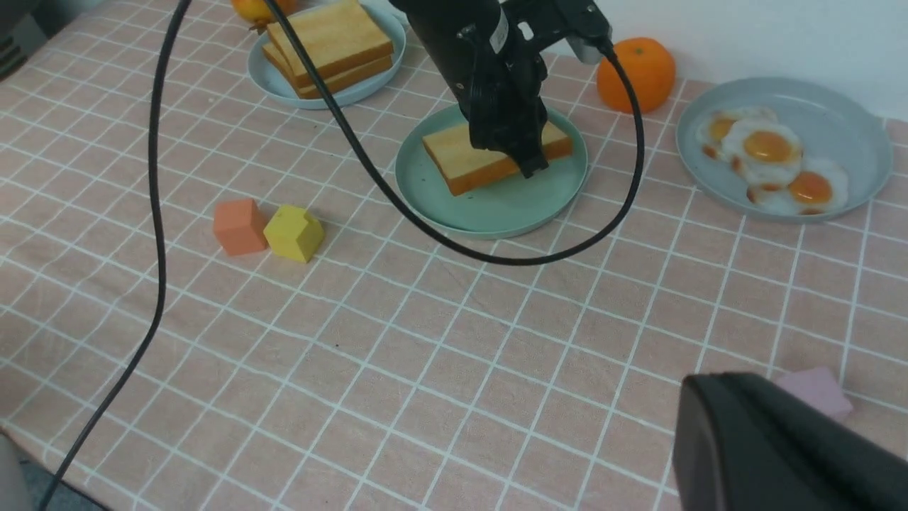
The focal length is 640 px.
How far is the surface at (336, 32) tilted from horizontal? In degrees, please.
2
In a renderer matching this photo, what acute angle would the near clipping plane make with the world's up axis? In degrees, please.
51
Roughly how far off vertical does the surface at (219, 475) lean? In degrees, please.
90
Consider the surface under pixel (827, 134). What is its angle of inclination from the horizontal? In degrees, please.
2
